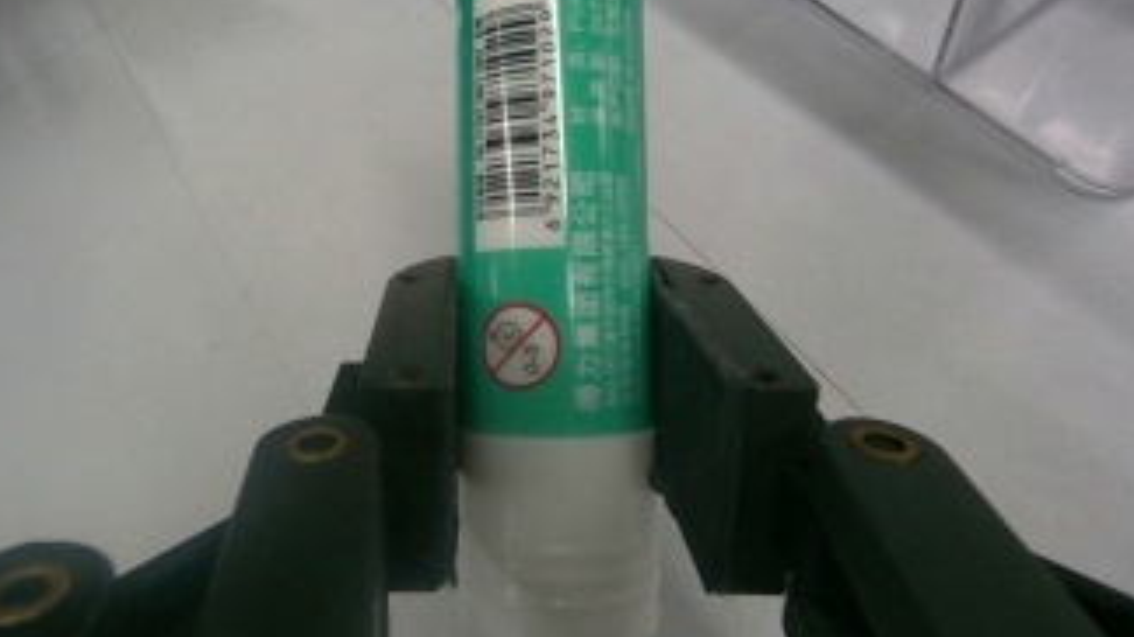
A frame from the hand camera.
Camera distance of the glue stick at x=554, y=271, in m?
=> 0.079
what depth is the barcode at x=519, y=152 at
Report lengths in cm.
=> 8.1
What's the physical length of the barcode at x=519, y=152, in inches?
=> 0.9
